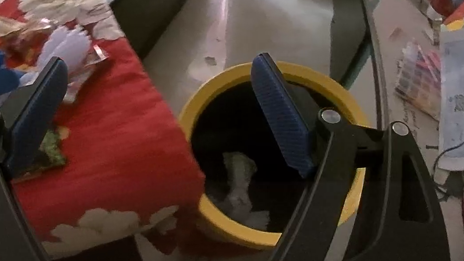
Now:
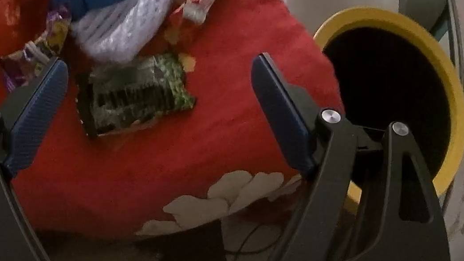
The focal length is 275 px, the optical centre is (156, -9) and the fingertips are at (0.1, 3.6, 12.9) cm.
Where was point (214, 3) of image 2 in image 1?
[83, 86]
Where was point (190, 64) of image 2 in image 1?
[65, 133]
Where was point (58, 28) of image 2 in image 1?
out of view
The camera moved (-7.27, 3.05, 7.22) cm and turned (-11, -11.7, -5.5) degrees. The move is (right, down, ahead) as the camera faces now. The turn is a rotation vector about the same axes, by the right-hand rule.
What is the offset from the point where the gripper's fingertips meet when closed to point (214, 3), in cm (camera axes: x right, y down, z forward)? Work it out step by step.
In image 1: (83, 86)
Lens distortion: too large to triangulate
Estimated depth ≈ 23.4 cm
Right of the camera ≈ 5.1 cm
Down from the camera ≈ 1.0 cm
From the fingertips = (right, down, depth) - fingertips = (5.1, 1.0, 23.4) - (0.1, 3.6, 12.9) = (5.0, -2.6, 10.5) cm
Between the fingers? no
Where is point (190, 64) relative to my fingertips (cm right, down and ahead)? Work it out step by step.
In image 1: (65, 133)
Lens distortion: too large to triangulate
Estimated depth ≈ 19.1 cm
Right of the camera ≈ 2.5 cm
Down from the camera ≈ 5.2 cm
From the fingertips = (right, down, depth) - fingertips = (2.5, 5.2, 19.1) - (0.1, 3.6, 12.9) = (2.4, 1.6, 6.2) cm
Between the fingers? no
